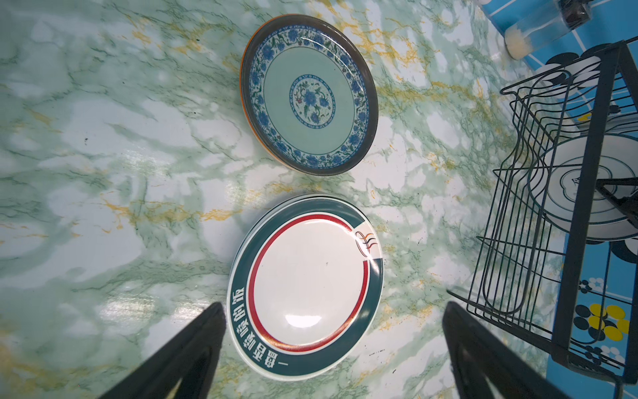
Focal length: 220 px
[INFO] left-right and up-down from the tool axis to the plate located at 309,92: 2.2 cm left, then 6.6 cm up
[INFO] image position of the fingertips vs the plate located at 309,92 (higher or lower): lower
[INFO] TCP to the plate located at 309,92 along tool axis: 19.2 cm
